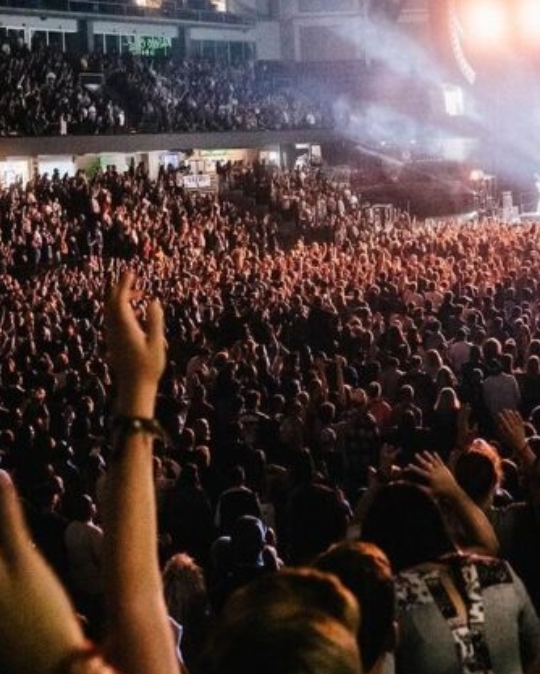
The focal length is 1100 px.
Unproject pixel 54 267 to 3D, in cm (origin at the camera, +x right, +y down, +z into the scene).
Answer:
(-357, -119, 1867)

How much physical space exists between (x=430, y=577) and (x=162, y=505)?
3.32 meters

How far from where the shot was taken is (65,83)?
2887cm

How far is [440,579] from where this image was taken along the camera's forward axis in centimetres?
298

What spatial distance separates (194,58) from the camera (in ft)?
116

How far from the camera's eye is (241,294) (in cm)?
1359

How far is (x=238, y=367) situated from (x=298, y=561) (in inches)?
214

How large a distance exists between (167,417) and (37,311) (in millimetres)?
6218

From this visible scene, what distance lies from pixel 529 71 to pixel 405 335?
25.8 m

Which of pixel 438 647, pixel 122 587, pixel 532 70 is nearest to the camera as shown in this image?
pixel 122 587

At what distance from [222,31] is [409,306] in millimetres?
27244

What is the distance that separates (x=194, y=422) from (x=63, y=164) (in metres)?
23.6

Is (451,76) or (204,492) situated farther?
(451,76)

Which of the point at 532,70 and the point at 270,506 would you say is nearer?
the point at 270,506

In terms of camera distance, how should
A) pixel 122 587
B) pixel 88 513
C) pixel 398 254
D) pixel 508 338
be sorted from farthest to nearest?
pixel 398 254, pixel 508 338, pixel 88 513, pixel 122 587

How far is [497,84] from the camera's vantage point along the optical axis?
35.3 m

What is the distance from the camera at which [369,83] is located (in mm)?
37665

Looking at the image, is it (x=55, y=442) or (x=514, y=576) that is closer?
(x=514, y=576)

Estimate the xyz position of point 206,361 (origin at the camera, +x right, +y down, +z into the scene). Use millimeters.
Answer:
(-585, 205, 10485)

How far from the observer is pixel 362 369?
9.82 meters

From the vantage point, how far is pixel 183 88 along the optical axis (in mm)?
32444

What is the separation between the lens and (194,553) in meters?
6.07

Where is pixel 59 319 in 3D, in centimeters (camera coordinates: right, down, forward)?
(-243, -24, 1307)
